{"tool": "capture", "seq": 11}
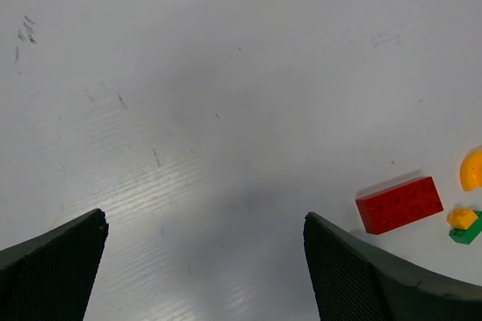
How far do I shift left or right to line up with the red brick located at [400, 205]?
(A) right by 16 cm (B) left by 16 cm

A

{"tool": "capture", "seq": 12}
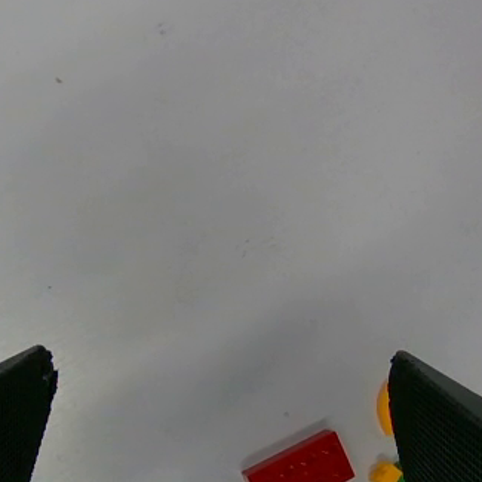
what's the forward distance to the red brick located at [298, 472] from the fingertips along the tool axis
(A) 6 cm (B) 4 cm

A

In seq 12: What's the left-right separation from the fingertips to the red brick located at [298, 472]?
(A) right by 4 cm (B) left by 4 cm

A

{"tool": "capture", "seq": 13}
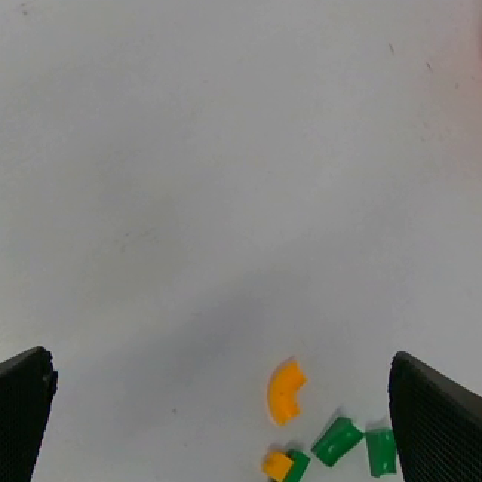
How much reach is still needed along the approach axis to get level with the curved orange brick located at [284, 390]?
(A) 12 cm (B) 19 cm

A

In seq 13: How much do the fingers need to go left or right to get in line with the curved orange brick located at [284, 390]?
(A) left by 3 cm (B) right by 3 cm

B

